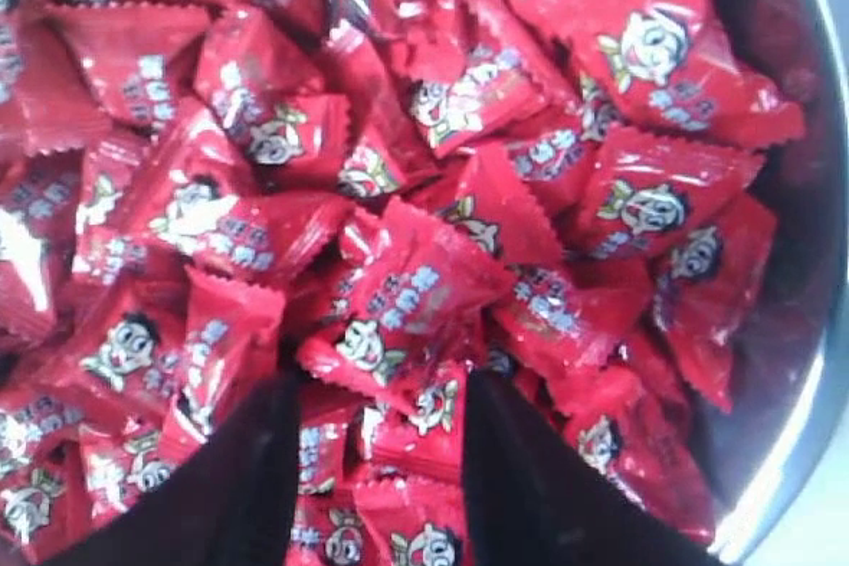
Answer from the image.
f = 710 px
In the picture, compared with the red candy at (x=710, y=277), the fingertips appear lower.
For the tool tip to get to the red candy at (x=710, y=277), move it 63 millimeters right, 16 millimeters up and 23 millimeters forward.
